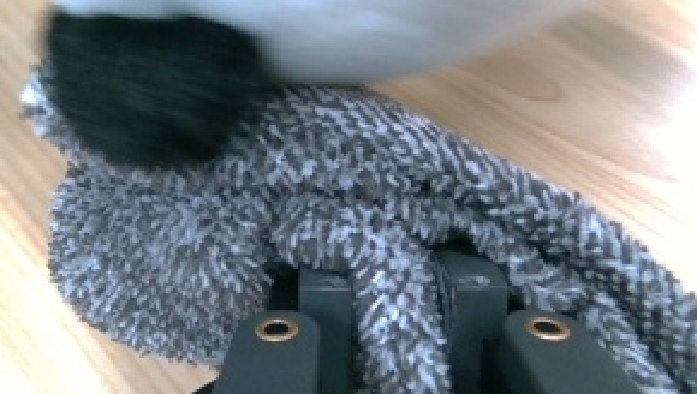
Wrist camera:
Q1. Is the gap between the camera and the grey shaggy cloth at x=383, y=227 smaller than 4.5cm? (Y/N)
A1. N

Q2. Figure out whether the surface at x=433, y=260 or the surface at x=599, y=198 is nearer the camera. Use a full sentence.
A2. Comparing how far the surface at x=599, y=198 and the surface at x=433, y=260 are from the camera, the nearer is the surface at x=433, y=260.

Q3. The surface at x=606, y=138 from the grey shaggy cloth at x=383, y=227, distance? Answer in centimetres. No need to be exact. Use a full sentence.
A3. The distance separating the surface at x=606, y=138 and the grey shaggy cloth at x=383, y=227 is roughly 13cm.

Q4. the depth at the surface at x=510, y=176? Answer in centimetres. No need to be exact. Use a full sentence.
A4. The range from the camera to the surface at x=510, y=176 is 9cm.

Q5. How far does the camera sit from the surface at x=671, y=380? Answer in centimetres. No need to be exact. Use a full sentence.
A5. In camera coordinates, the surface at x=671, y=380 has a depth of 8cm.

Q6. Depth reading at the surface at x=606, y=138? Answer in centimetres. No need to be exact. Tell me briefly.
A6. The surface at x=606, y=138 sits 18cm from the camera.

